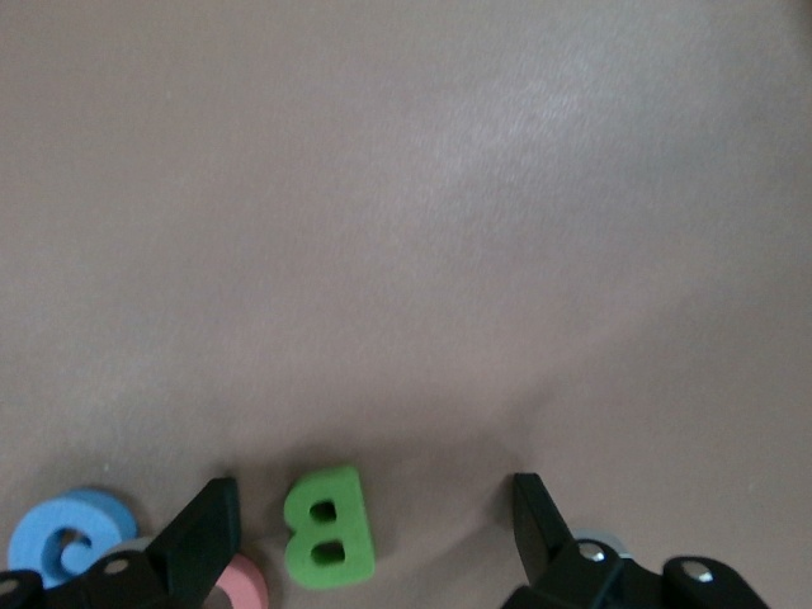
Query: Which way, and how far, should the hand shift sideways to be centered on the small green letter located at (331, 552)?
Result: Left by 0.012 m
